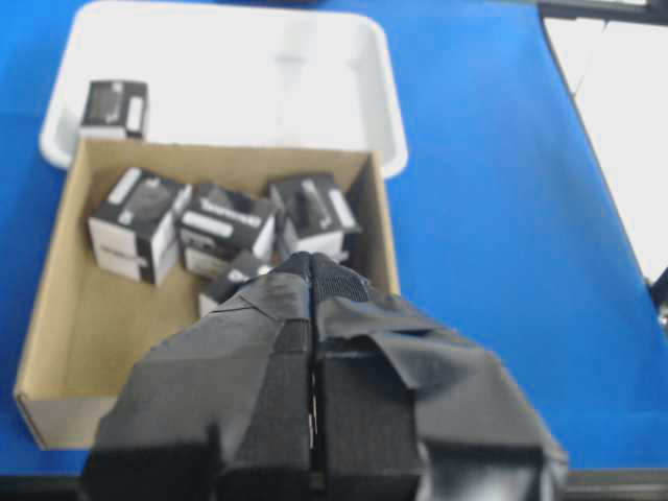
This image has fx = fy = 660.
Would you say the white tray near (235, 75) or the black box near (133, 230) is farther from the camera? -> The farther one is the white tray.
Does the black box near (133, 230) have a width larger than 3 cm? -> Yes.
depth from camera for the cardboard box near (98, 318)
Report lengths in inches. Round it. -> About 17 in.
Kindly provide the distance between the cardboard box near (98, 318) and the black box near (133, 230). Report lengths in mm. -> Roughly 65 mm.
